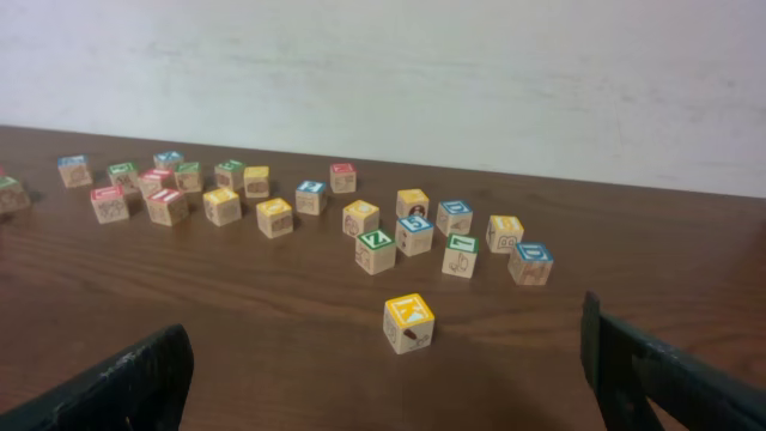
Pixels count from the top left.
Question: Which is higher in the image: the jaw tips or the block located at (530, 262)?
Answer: the block located at (530, 262)

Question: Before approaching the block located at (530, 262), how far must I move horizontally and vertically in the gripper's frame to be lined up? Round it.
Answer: 14 centimetres to the right and 12 centimetres down

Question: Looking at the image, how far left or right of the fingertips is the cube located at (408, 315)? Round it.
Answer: 2 centimetres to the right

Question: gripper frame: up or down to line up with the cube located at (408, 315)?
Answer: down

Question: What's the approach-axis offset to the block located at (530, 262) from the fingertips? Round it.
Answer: 24 centimetres

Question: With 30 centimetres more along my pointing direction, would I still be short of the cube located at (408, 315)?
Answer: no

